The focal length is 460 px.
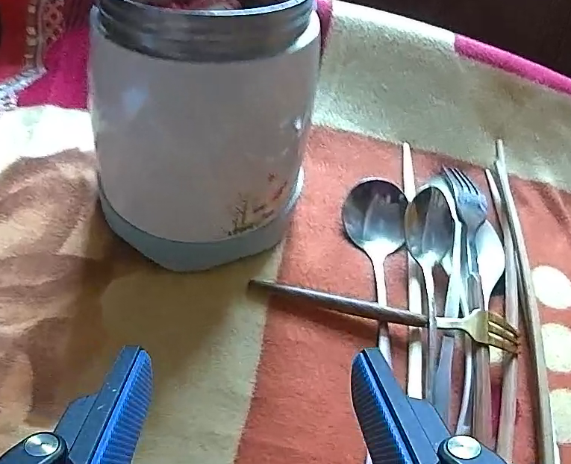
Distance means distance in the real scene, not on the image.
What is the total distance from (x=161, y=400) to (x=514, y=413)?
0.169 m

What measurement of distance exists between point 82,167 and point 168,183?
0.328ft

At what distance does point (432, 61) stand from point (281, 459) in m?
0.278

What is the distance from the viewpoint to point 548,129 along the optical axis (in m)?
0.314

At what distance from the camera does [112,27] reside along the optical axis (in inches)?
5.52

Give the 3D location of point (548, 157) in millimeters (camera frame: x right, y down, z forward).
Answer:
(203, -59, 312)

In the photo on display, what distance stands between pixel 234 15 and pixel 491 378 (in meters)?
0.202

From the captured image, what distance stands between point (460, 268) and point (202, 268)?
0.136 meters

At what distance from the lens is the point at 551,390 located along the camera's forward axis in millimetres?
212

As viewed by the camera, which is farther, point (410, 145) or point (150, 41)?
point (410, 145)

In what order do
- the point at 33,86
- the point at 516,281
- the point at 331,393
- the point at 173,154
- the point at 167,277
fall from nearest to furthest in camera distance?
the point at 173,154, the point at 331,393, the point at 167,277, the point at 516,281, the point at 33,86

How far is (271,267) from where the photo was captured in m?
0.229

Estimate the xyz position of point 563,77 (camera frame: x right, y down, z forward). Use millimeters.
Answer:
(237, -131, 323)

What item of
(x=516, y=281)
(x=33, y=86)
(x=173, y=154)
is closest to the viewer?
(x=173, y=154)

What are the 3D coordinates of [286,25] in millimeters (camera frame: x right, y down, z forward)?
(1, -72, 150)

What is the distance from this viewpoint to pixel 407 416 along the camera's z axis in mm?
89

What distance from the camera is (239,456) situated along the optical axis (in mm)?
171

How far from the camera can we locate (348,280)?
23.3cm

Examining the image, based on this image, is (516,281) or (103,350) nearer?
(103,350)

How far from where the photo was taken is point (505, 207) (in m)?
0.282

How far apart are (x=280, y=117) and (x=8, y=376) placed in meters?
0.161

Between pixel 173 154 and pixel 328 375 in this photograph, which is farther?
pixel 328 375

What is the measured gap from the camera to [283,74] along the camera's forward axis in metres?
0.162
